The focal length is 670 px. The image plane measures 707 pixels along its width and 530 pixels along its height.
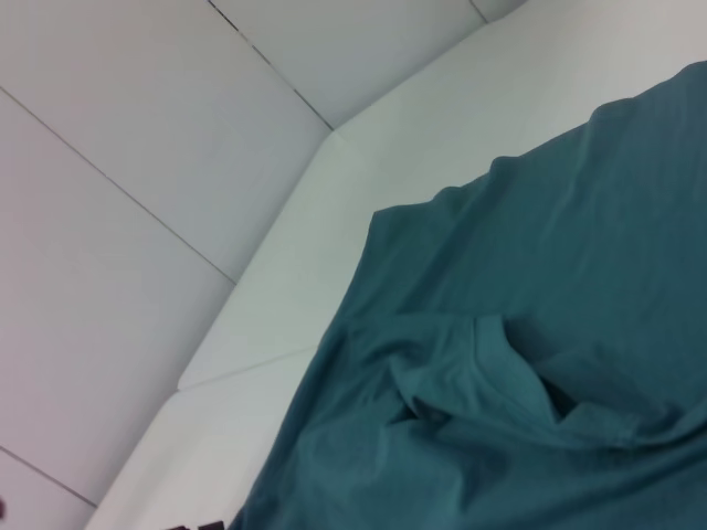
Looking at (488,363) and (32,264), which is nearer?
(488,363)

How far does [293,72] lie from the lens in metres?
1.186

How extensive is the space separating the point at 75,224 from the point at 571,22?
69.6cm

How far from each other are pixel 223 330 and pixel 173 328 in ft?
0.298

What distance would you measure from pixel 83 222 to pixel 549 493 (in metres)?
0.787

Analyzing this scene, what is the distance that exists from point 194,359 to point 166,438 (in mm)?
159

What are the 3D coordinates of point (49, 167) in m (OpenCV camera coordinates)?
(-0.425, -0.139, 0.926)

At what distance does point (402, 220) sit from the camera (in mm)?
744

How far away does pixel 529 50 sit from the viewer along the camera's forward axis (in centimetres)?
81.7

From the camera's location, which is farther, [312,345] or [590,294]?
[312,345]

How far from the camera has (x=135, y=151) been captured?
40.12 inches

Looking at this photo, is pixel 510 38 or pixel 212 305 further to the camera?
pixel 212 305

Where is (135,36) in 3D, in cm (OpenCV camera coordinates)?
(-34.6, -35.8, 104.3)

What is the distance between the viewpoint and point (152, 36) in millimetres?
1063

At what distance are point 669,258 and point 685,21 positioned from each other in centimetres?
29.5

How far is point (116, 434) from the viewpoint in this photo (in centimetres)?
92.4

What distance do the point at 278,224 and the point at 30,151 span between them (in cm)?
39.4

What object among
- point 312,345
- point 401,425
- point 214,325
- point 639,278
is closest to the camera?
point 639,278

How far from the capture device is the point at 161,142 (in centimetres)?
105.1

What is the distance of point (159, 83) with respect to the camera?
41.84 inches

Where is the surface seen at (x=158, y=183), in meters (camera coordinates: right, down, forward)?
(-0.310, -0.131, 1.038)

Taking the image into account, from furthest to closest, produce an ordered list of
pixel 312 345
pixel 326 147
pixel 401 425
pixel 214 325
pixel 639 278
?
1. pixel 326 147
2. pixel 214 325
3. pixel 312 345
4. pixel 401 425
5. pixel 639 278

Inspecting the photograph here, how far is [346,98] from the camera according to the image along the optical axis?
47.18 inches
